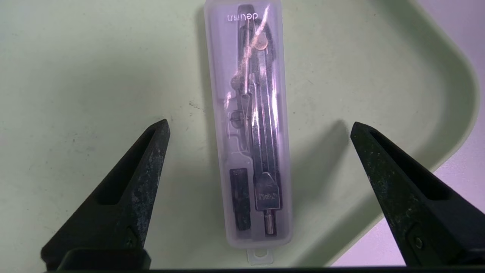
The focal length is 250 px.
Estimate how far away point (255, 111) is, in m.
0.120
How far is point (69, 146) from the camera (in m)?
0.135
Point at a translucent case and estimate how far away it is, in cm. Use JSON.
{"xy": [243, 22], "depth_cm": 11.4}
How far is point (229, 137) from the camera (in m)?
0.122
